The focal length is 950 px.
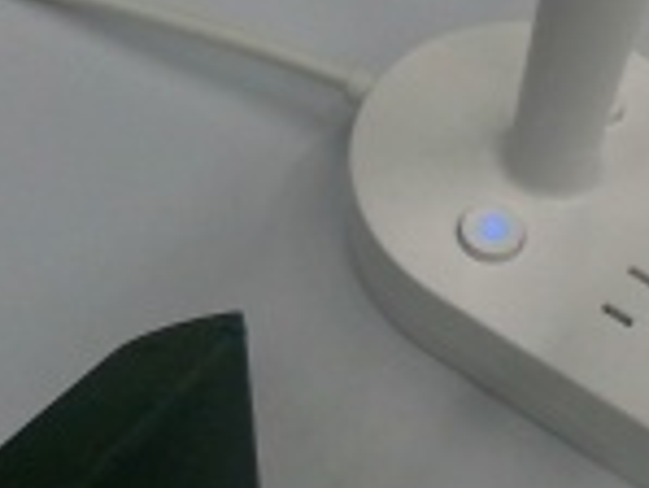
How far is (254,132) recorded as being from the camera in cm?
28.4

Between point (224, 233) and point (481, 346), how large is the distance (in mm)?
81

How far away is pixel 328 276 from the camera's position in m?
0.26

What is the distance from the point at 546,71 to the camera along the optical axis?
203 mm

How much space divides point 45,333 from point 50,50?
9.4 centimetres

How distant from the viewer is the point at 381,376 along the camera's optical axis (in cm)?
24.1

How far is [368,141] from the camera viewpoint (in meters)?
0.24

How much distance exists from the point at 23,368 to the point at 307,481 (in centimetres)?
7.4

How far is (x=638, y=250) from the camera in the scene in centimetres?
22.2

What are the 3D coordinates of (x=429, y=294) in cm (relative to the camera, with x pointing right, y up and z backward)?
(2.5, -1.2, -22.1)

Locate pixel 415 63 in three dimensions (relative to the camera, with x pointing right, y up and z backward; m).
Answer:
(0.025, 0.048, -0.257)

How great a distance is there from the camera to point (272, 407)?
238mm

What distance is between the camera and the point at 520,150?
0.23 metres

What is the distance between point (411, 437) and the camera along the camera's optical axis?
23.1 cm

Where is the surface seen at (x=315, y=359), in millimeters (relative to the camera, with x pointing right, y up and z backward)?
(-1, -29, -244)

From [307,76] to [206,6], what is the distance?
5.2 centimetres

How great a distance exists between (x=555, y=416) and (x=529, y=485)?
0.060 ft

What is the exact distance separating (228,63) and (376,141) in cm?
7.4
